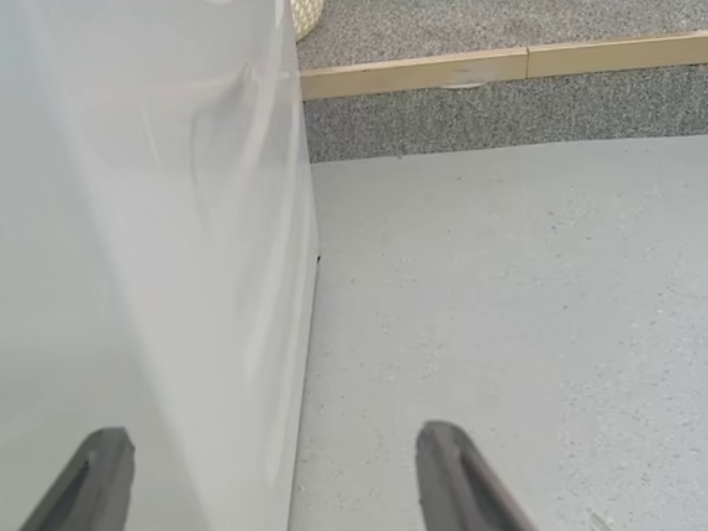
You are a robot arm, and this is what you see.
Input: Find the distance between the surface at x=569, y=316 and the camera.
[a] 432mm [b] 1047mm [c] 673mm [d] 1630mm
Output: c
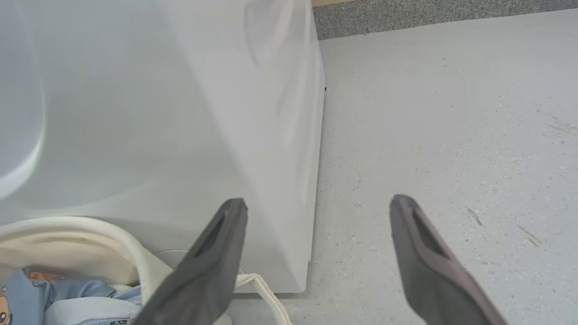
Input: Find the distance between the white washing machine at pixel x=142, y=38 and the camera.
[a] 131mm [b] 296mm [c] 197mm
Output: c
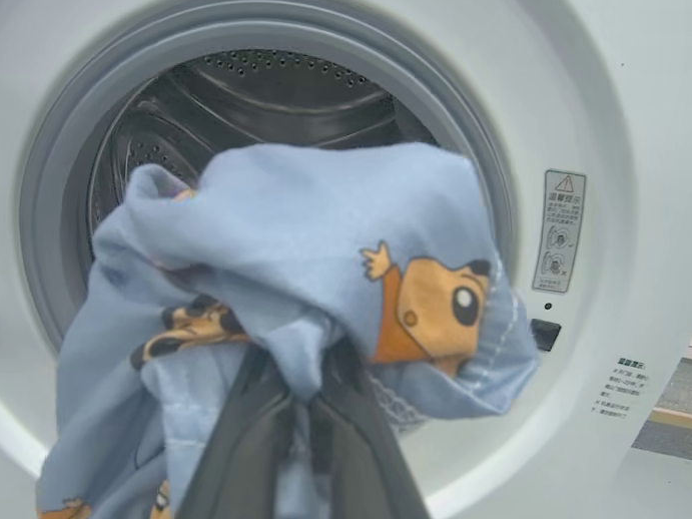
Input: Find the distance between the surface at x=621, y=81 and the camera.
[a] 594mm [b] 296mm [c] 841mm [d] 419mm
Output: b
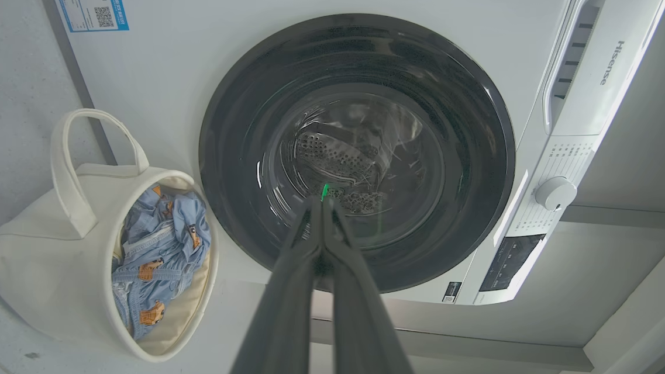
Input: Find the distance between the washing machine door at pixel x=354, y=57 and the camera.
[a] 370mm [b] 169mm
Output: a
